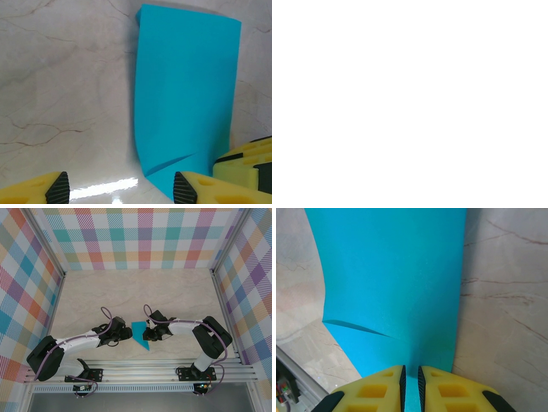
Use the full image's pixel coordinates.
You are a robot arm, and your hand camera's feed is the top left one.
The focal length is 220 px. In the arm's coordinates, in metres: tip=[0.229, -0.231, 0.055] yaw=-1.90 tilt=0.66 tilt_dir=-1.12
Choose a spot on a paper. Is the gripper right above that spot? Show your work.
Paper: pixel (186, 93)
Where the gripper would land: (87, 159)
Offset right in the picture ~ 0.074 m
Offset up in the picture ~ 0.039 m
Picture right, in the arm's axes = (cos(yaw), sin(yaw)) = (cos(-1.90), sin(-1.90)) = (-0.323, -0.946)
Picture up, in the arm's axes = (-sin(yaw), cos(yaw)) = (0.946, -0.323)
Move = offset right * picture right + offset up * picture up = 0.074 * (-0.323, -0.946) + 0.039 * (0.946, -0.323) = (0.013, -0.083) m
Target = tip + move = (0.229, -0.231) + (0.013, -0.083) = (0.242, -0.314) m
Length of the move = sqrt(0.013**2 + (-0.083)**2) = 0.084 m
Lined up (within 0.02 m)? 0.084 >= 0.02, so no
